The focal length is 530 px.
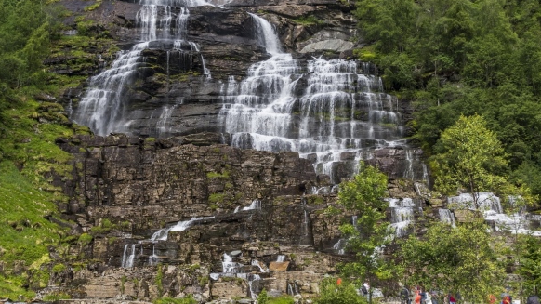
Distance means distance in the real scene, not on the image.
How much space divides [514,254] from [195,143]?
25.7 metres

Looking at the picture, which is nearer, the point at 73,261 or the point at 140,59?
the point at 73,261

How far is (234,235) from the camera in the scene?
35993mm

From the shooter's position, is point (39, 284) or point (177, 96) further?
point (177, 96)

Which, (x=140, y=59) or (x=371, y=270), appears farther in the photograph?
(x=140, y=59)

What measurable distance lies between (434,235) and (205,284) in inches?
618

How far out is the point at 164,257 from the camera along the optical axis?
33.3m

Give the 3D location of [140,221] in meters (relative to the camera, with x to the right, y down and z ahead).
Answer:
(-9.40, 4.96, 38.11)

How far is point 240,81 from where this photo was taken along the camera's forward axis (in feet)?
174

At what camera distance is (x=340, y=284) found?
24.9 meters

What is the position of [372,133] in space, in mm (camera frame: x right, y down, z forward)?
(8807, -1757, 47798)

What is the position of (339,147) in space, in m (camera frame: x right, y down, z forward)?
(5.70, -0.50, 45.61)

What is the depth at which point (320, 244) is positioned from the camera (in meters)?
36.0

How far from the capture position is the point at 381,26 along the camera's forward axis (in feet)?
190

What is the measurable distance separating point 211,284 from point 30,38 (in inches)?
1430

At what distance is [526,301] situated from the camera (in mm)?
27057

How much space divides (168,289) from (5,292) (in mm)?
8747

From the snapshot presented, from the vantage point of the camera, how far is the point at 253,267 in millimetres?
32551

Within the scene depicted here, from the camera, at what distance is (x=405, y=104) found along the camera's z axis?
170ft

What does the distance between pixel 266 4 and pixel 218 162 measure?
3440 centimetres

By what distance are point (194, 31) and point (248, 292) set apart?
38.9 m

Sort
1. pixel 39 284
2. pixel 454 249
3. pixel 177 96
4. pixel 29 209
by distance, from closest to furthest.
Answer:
pixel 454 249 → pixel 39 284 → pixel 29 209 → pixel 177 96

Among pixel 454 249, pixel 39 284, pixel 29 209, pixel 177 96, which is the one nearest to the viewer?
pixel 454 249
